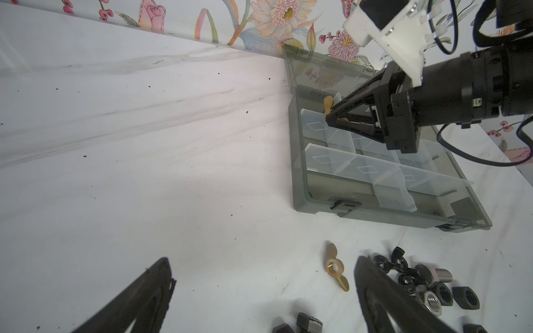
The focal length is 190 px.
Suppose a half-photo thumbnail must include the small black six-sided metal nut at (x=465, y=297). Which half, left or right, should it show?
right

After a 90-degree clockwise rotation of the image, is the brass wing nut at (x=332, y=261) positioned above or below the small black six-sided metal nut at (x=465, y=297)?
above

